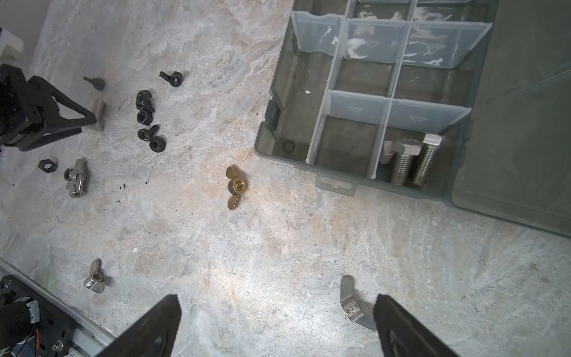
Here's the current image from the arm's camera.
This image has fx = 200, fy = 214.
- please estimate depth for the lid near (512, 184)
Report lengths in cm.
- Roughly 20.2 cm.
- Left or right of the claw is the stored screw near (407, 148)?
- That's right.
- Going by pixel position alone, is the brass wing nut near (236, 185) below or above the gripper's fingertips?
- In the 2D image, the brass wing nut near (236, 185) is above the gripper's fingertips.
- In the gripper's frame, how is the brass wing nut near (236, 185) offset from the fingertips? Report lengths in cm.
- Move the gripper 5.1 cm left, 3.1 cm down and 18.8 cm forward.
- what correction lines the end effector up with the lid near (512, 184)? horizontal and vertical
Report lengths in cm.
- Move 24.1 cm right and 0.3 cm up.
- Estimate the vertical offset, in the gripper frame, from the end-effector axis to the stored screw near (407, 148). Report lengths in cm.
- Offset is 3.4 cm up.
